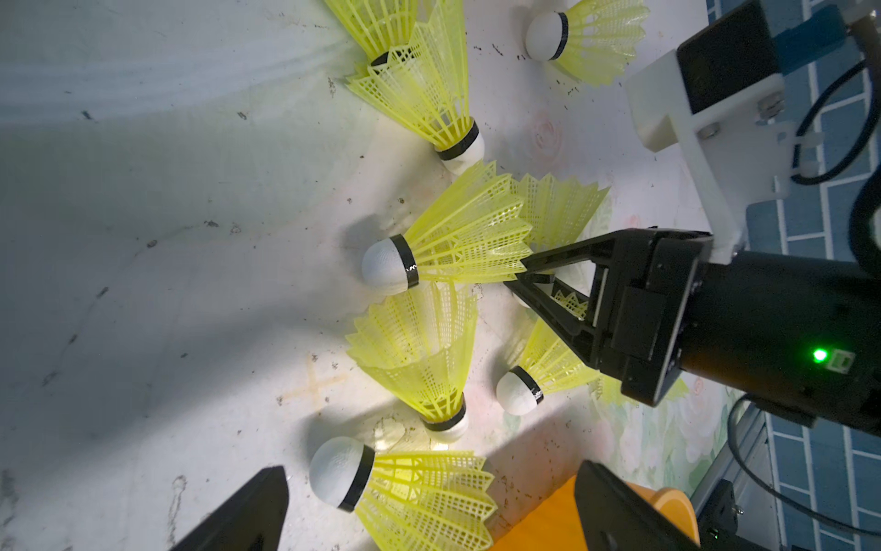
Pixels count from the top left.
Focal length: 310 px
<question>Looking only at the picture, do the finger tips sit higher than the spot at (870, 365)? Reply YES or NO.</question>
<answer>NO.</answer>
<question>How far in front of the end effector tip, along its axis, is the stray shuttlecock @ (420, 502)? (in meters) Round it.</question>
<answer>About 0.02m.</answer>
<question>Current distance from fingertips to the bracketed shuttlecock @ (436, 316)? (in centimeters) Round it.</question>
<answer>9cm in a straight line.</answer>
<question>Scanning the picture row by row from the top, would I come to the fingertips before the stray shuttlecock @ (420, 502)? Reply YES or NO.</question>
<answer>YES.</answer>
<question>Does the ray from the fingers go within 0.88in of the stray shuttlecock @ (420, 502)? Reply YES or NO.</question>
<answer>NO</answer>
